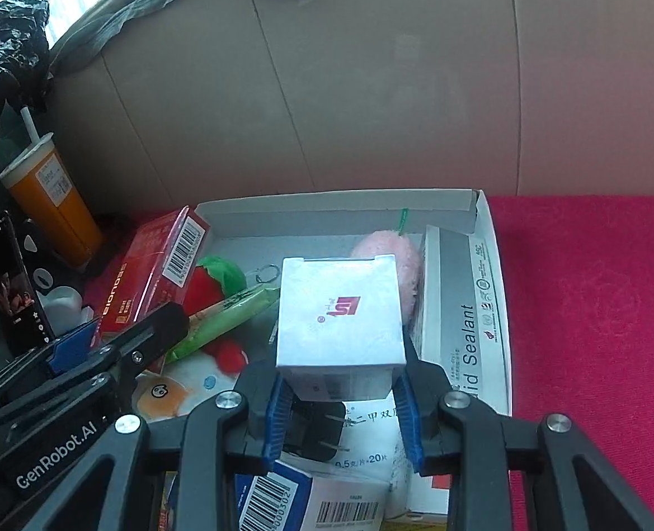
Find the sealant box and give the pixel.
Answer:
(464,314)

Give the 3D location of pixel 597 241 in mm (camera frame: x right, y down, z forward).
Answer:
(217, -16, 215)

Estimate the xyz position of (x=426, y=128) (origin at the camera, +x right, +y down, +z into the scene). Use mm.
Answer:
(82, -113, 262)

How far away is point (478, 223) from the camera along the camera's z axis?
23.0 centimetres

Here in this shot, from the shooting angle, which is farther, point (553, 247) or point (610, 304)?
point (553, 247)

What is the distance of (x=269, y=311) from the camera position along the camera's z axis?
221mm

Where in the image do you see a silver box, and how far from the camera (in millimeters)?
(338, 314), 91 millimeters

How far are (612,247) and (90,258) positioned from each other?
0.539 meters

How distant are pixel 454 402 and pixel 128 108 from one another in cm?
40.7

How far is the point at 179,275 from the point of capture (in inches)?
6.22

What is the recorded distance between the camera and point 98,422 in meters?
0.080

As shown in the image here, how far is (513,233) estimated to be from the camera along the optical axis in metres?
0.249

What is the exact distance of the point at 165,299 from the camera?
0.150 m

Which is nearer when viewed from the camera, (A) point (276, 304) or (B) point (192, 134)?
(A) point (276, 304)

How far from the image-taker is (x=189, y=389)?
0.539ft

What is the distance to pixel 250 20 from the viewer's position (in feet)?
0.736

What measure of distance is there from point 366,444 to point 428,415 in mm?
90

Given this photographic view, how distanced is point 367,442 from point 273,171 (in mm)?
267

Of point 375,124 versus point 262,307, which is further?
point 375,124
